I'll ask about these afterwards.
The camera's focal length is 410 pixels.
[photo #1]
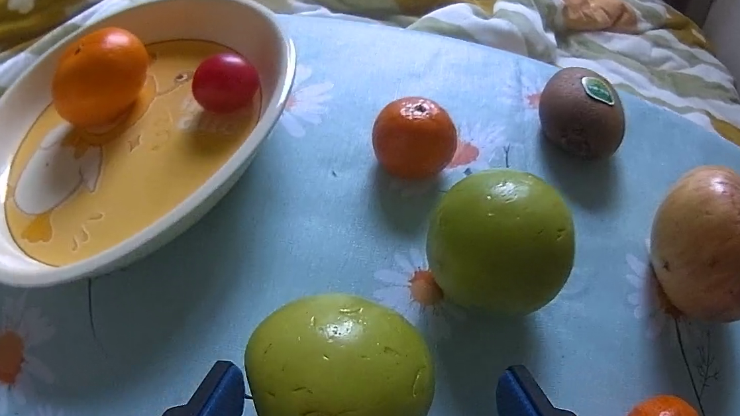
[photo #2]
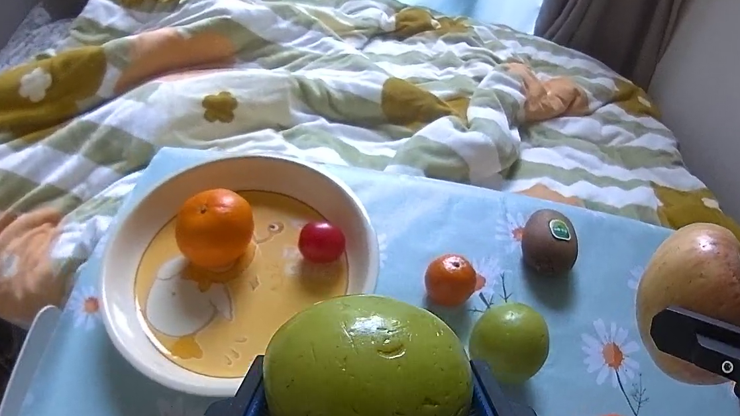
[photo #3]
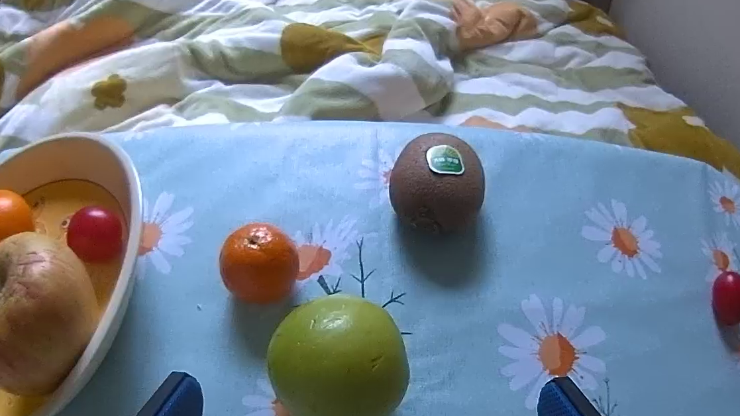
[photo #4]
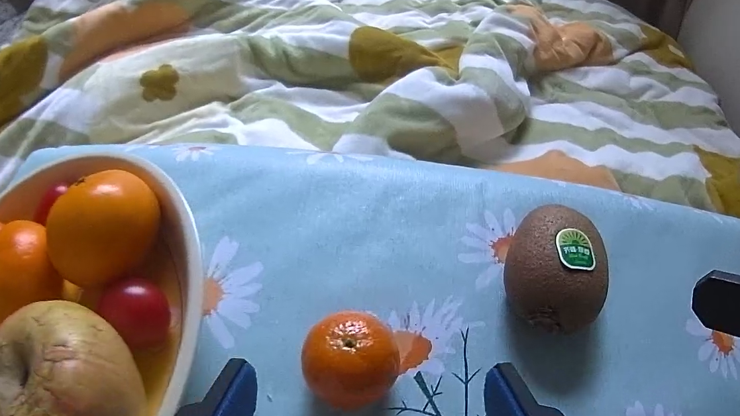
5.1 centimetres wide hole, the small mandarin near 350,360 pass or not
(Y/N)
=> Y
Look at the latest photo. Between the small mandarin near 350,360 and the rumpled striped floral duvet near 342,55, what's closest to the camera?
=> the small mandarin
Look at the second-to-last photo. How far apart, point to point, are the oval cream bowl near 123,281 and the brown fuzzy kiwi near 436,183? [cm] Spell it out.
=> fifteen centimetres
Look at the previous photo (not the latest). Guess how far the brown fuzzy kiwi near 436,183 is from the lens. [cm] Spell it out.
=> nineteen centimetres
